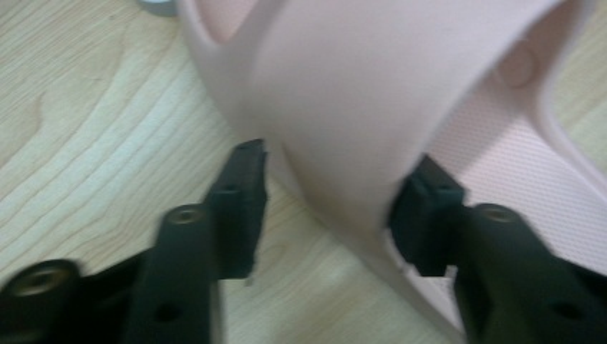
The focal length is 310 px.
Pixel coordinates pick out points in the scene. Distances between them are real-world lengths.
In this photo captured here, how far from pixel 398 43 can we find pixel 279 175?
0.077m

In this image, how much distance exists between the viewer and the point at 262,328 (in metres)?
0.147

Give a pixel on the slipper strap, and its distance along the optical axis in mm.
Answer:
(344, 113), 87 mm

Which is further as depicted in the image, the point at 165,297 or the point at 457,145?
the point at 457,145

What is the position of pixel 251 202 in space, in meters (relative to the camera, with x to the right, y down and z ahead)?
(-0.013, 0.008, 0.079)

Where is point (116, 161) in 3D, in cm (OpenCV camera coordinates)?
(-9.1, -0.5, 15.1)

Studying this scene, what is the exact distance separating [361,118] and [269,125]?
3.6 centimetres

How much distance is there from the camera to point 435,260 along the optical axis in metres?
0.081

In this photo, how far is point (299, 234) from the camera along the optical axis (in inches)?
5.82

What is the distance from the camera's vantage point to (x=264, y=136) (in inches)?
4.63

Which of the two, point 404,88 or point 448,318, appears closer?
point 404,88

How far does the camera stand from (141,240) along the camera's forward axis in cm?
14.9

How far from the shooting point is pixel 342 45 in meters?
0.085

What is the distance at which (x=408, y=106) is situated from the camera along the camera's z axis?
0.079 meters

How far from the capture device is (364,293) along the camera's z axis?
0.146m

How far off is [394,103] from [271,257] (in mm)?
97

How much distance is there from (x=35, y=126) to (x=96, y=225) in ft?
0.190

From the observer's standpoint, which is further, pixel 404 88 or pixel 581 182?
pixel 581 182
